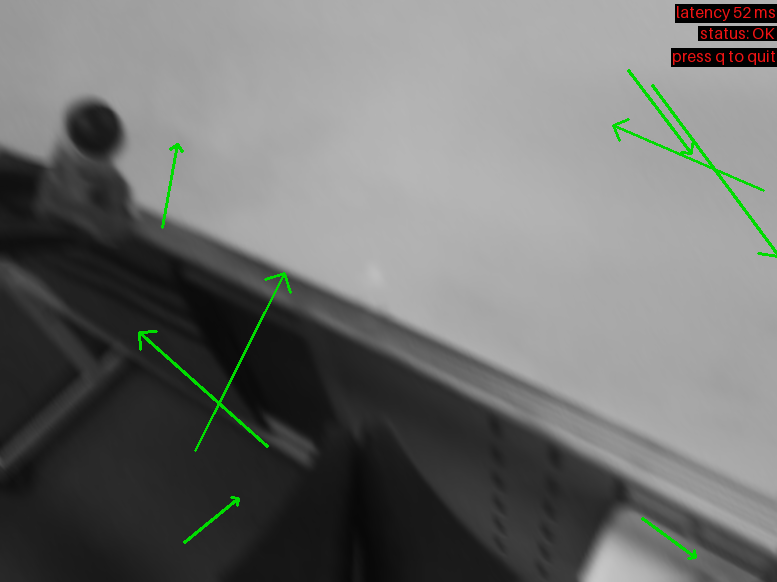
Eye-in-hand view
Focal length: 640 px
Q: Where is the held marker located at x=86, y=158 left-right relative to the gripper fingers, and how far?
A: 0.081 m to the left
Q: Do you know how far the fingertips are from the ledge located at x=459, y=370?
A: 0.179 m
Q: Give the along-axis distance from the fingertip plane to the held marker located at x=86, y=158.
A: 0.099 m
